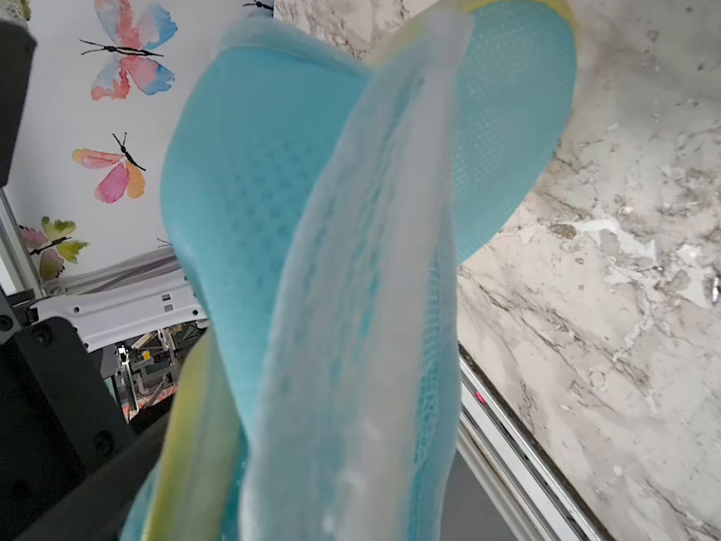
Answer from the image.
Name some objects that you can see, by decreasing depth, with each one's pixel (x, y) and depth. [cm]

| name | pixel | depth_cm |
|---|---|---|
| butterfly wall sticker | [54, 246] | 70.8 |
| butterfly wall sticker | [126, 176] | 70.5 |

